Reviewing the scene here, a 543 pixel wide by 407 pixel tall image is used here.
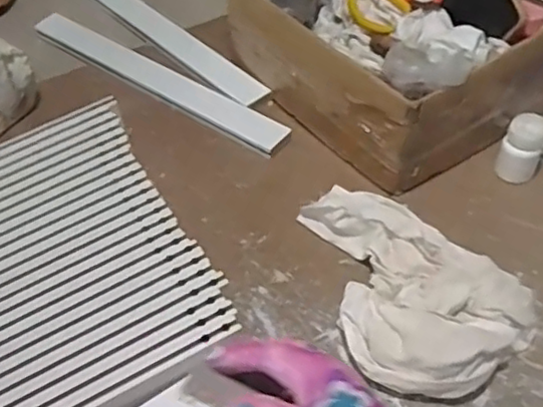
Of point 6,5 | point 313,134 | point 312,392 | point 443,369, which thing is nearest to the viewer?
point 312,392

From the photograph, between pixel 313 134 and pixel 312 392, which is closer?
pixel 312 392

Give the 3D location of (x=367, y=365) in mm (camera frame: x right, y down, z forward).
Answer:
(79, 137, 541)

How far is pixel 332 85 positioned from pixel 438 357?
0.296m

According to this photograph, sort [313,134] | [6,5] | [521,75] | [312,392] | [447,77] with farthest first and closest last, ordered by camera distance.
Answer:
[6,5], [313,134], [521,75], [447,77], [312,392]

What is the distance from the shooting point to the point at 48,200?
669 millimetres

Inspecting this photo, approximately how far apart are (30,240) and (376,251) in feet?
1.122

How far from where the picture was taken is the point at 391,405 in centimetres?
53.4

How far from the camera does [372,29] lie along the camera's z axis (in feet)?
2.477

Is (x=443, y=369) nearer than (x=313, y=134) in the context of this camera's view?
Yes

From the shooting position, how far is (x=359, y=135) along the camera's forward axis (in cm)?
68.8

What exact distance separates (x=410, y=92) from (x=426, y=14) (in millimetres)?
177

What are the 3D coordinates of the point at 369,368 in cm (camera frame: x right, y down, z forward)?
(8.1, 13.9, 53.9)

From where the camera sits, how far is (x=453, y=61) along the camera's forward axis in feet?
1.971

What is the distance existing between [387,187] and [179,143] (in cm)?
26.2

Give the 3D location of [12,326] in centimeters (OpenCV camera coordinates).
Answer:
(-23.8, 11.3, 56.5)

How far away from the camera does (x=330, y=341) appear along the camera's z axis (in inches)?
22.90

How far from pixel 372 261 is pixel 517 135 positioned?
19.6cm

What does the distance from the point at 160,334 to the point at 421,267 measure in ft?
0.806

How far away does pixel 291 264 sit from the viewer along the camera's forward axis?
648mm

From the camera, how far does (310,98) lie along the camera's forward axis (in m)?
0.723

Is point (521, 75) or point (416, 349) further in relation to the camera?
point (521, 75)

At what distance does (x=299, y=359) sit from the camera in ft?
1.208
